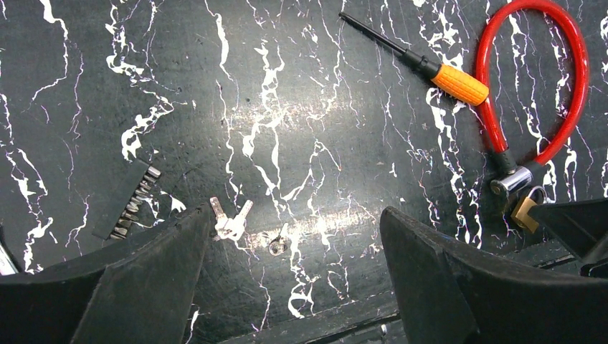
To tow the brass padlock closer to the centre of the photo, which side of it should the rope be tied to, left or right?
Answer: Left
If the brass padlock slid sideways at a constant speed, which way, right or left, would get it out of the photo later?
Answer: Left
